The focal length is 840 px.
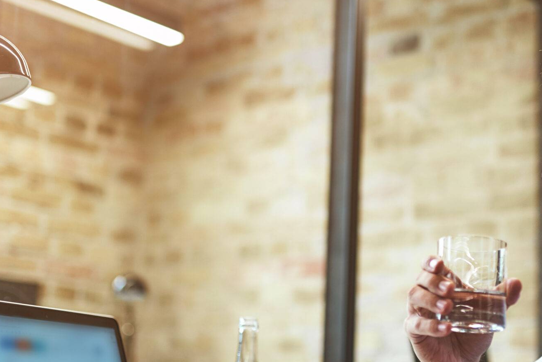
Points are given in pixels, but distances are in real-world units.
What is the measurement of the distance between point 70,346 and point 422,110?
95.4 inches

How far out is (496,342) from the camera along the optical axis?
3307 millimetres

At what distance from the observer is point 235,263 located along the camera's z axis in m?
4.23

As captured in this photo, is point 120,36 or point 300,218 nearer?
point 300,218

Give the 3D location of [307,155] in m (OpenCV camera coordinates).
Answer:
(0.17, -0.12, 3.94)

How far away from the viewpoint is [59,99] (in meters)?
5.08

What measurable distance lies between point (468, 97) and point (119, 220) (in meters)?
2.49

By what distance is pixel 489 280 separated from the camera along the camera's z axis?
1.22 meters

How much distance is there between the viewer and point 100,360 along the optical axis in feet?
4.47

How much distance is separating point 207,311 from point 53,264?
1.07 m

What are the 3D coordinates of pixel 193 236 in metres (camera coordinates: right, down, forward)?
(-0.42, 0.30, 4.65)

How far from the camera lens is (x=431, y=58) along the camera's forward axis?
351 cm

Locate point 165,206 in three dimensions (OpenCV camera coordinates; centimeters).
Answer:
(-60, 15, 493)

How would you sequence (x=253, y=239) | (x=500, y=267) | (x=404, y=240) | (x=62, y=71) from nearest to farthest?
(x=500, y=267) → (x=404, y=240) → (x=253, y=239) → (x=62, y=71)

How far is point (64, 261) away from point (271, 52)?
1816mm

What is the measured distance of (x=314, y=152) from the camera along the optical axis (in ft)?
12.8

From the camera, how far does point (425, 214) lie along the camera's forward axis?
11.1 feet

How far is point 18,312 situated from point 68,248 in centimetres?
383

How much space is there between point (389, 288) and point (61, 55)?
2.64 m

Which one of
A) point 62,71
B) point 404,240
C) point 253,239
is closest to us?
point 404,240

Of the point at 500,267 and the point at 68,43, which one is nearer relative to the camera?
the point at 500,267

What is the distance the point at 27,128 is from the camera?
490cm

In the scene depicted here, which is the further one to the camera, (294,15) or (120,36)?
(120,36)
